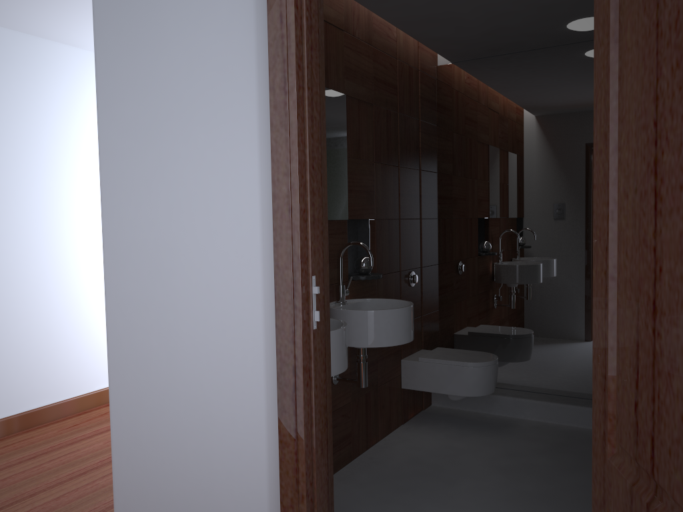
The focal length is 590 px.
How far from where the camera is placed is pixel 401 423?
3.64 meters

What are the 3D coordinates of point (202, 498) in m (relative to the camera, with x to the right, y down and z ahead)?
(-0.41, 0.72, 1.76)

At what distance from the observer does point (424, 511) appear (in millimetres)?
2568

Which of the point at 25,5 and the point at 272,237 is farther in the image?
the point at 25,5

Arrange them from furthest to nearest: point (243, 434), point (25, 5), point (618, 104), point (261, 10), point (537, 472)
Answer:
point (25, 5) > point (537, 472) > point (243, 434) > point (261, 10) > point (618, 104)

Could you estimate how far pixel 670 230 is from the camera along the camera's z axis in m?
0.81

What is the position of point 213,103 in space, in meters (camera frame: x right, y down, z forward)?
(-0.36, -0.42, 1.65)

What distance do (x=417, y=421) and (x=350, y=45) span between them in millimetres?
2268

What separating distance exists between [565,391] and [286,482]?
2721 mm

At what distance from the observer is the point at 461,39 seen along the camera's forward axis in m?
3.48

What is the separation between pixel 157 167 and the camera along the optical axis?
1.77 metres

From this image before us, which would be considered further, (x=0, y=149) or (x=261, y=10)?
(x=0, y=149)

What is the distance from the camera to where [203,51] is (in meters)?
1.66

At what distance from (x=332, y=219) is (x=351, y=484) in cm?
129

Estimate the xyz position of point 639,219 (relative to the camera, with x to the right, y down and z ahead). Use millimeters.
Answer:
(459, -57, 910)

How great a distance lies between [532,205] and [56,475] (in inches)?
123

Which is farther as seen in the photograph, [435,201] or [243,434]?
[435,201]

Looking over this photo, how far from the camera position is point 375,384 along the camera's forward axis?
10.9ft

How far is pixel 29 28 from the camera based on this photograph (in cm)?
359

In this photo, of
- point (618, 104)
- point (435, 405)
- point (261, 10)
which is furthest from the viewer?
point (435, 405)

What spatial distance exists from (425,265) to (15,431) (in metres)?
2.77

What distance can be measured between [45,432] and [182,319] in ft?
8.14

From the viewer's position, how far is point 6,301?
3598 mm
